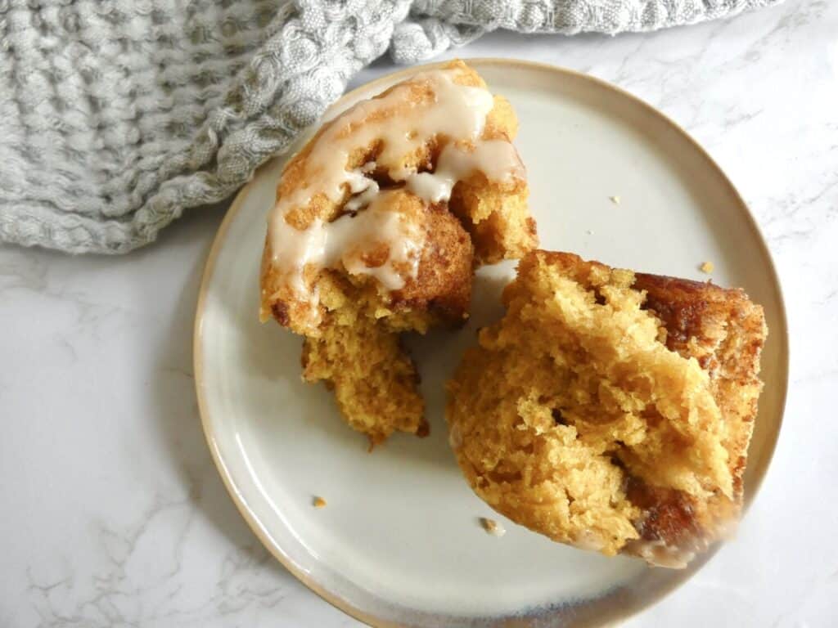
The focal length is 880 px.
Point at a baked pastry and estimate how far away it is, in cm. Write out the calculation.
Pixel: (391, 235)
Edge pixels: (338, 403), (465, 65)
Size in pixels = sqrt((465 - 338)**2 + (403 - 65)**2) = 361 px
Real size ~ 11.0 cm
Distance from the camera = focal length * real size / size in pixels = 880 * 11.0 / 361 = 26.8 cm
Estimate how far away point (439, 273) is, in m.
0.269
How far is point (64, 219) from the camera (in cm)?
30.1
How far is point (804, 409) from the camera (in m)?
0.309
